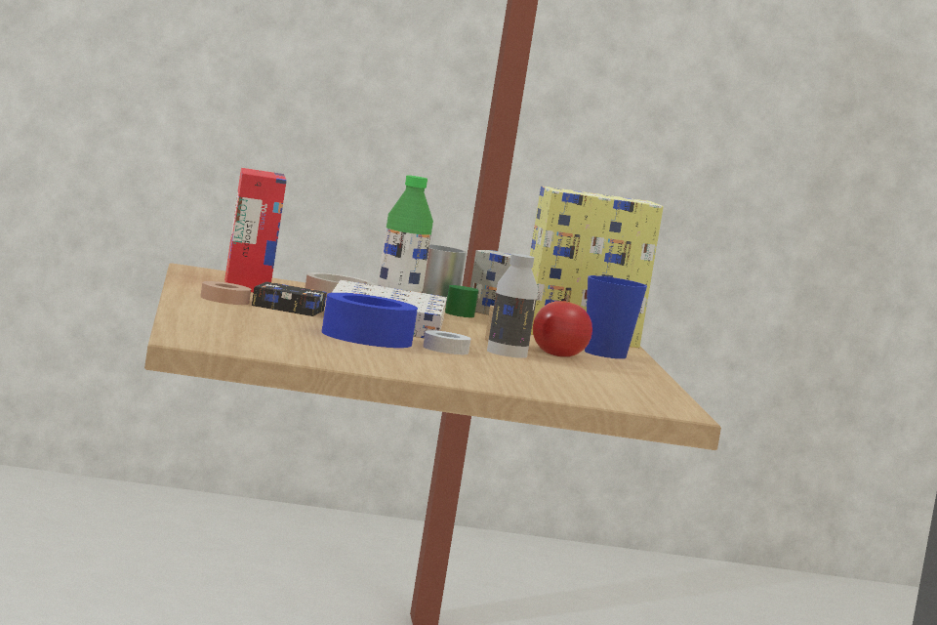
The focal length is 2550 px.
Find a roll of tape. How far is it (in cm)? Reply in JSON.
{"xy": [225, 293], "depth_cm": 333.5}
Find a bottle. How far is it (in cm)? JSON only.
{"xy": [407, 239], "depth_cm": 350.3}
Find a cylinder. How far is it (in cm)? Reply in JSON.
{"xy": [462, 301], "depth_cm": 358.0}
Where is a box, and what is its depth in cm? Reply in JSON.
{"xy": [591, 245], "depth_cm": 351.1}
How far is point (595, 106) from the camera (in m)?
6.06
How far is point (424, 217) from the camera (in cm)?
350.8
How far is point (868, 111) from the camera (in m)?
6.13
